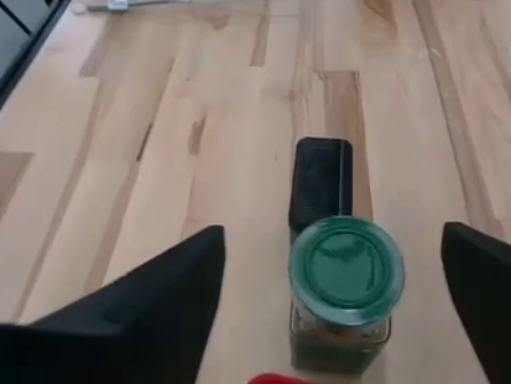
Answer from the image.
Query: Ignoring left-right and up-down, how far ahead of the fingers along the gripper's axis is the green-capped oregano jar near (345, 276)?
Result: Approx. 3.2 centimeters
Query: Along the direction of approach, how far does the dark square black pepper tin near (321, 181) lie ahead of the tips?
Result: Approx. 9.7 centimeters
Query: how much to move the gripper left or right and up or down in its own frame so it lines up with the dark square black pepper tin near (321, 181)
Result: Right by 0.1 centimeters / down by 2.1 centimeters
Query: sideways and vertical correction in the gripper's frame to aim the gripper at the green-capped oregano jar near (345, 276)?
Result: Right by 0.7 centimeters / down by 3.4 centimeters
